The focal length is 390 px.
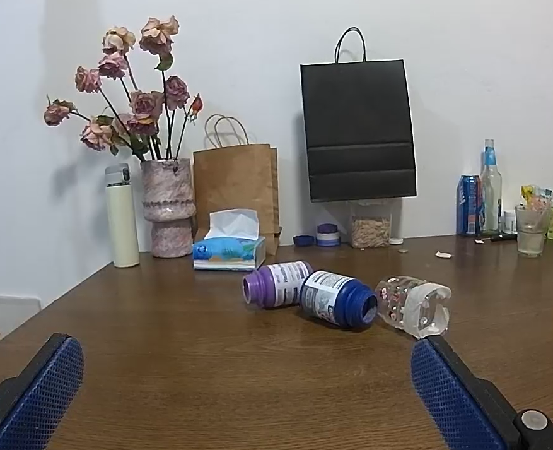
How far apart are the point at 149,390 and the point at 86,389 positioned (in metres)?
0.070

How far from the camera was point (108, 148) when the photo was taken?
0.801 meters

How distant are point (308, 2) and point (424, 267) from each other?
0.725 metres

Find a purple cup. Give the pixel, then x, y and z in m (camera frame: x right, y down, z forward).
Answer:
[276,283], at (0.000, 0.083, 0.550)

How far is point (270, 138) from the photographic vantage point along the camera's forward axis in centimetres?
97.8

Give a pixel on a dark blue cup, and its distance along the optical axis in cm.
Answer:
(339, 299), 47.2 cm

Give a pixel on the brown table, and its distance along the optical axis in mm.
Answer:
[186, 390], 354 mm

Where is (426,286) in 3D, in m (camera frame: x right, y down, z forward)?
(0.185, 0.074, 0.448)

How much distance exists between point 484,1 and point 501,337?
3.310 feet

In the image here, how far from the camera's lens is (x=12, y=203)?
0.992 metres

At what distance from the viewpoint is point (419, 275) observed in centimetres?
68.6

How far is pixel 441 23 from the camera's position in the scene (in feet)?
3.029

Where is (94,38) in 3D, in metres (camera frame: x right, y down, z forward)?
(-0.505, -0.532, 0.920)

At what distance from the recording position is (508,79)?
37.31 inches

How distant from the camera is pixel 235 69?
946mm

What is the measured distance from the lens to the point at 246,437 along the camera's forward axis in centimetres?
28.4

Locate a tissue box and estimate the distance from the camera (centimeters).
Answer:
(230, 250), 77.1 centimeters

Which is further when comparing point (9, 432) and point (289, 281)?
point (289, 281)

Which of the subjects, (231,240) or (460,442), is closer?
(460,442)

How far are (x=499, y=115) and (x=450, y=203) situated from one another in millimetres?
306

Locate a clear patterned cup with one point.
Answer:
(413, 305)

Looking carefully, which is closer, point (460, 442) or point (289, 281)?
point (460, 442)
